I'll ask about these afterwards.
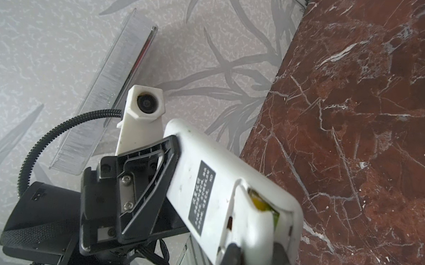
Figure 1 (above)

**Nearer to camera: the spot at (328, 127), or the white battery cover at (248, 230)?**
The white battery cover at (248, 230)

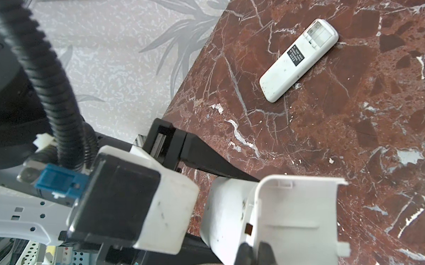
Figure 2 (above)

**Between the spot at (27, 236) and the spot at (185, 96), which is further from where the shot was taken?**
The spot at (185, 96)

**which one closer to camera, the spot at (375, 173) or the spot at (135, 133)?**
The spot at (375, 173)

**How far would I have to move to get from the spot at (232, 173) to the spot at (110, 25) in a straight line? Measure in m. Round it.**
Around 0.58 m

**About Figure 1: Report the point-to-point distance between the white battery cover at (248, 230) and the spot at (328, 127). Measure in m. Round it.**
Around 0.36 m

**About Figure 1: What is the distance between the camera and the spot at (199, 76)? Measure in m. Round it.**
Around 0.69 m

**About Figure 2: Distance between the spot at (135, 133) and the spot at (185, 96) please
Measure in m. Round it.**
Around 0.25 m

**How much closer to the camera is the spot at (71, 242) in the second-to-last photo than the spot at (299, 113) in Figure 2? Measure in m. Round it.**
0.07 m

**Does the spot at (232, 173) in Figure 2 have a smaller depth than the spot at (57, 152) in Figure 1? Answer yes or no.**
Yes

